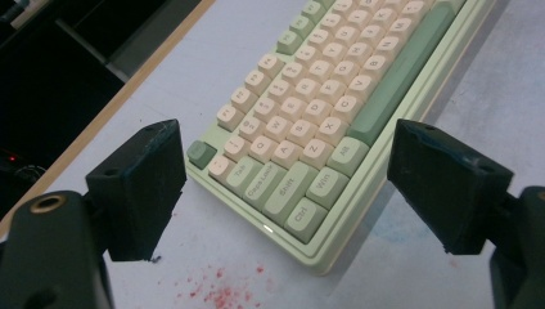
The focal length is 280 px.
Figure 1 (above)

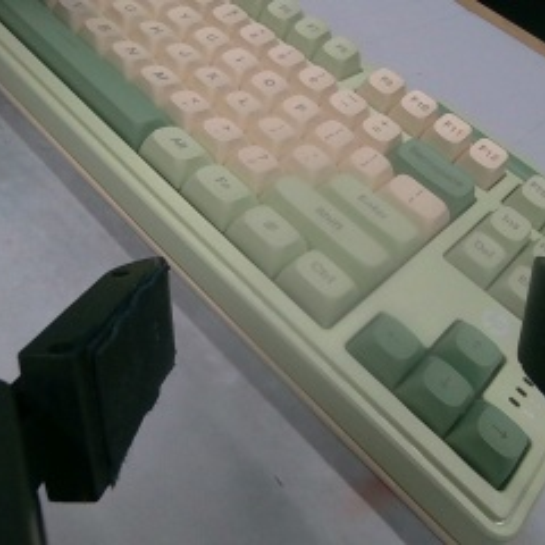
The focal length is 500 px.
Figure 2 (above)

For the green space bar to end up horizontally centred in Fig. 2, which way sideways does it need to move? Right.
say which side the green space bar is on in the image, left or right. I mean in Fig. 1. Right.
